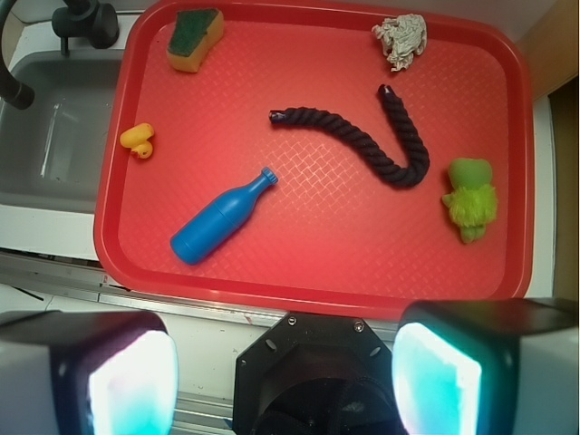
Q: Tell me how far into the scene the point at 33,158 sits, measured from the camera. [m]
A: 0.312
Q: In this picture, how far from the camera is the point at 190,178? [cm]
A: 29.5
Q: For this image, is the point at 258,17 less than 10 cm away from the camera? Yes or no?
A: no
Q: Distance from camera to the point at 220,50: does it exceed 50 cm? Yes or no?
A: no
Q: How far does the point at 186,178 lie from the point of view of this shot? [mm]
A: 296
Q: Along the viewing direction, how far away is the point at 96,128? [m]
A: 0.316
